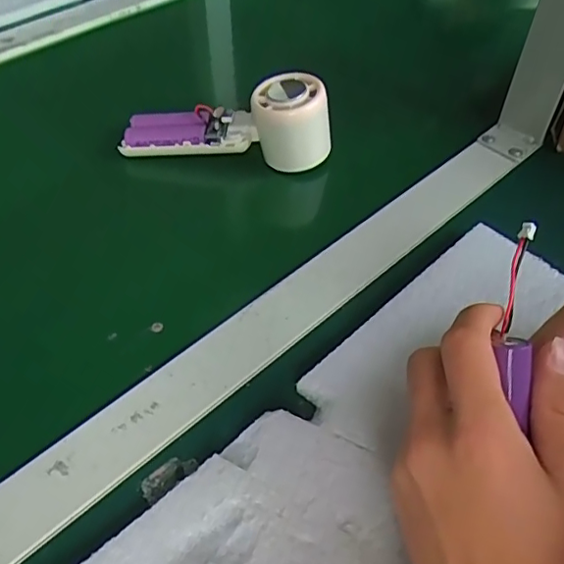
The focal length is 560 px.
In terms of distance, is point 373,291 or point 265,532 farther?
point 373,291

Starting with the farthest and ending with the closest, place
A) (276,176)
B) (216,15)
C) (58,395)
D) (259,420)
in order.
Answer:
(216,15), (58,395), (276,176), (259,420)

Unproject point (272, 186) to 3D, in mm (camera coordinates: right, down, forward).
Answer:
(-8, -78, 458)

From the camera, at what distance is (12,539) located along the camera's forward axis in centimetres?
26.2

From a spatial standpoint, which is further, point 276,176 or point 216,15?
point 216,15

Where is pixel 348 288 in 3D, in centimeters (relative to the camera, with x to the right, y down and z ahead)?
(4.4, 0.5, 36.4)

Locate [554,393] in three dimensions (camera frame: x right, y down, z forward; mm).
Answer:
(107, 44, 217)

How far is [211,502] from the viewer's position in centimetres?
26.3

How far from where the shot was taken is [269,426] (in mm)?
288

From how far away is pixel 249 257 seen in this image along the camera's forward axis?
51.4 cm

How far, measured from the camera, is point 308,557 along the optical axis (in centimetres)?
25.0

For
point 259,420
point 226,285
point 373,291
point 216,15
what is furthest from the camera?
point 216,15

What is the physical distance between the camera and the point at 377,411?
29.0 cm

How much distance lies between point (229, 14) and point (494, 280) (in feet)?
1.78

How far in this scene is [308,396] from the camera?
306mm

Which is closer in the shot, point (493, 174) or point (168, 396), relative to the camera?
point (168, 396)

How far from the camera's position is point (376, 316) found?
33.0 centimetres

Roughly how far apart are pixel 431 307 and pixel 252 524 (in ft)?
0.53

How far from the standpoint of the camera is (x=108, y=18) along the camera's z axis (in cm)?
60.1

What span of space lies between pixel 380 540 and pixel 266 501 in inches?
2.17

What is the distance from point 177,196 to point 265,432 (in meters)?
0.26

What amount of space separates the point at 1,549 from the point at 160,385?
106 mm

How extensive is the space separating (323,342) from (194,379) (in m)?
0.08
